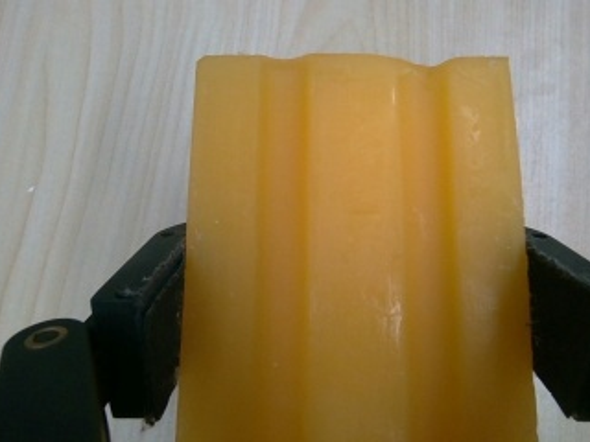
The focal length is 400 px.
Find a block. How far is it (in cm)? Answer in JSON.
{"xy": [354, 249], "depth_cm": 7.5}
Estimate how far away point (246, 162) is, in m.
0.079
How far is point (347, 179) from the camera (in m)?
0.077
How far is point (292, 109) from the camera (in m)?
0.080
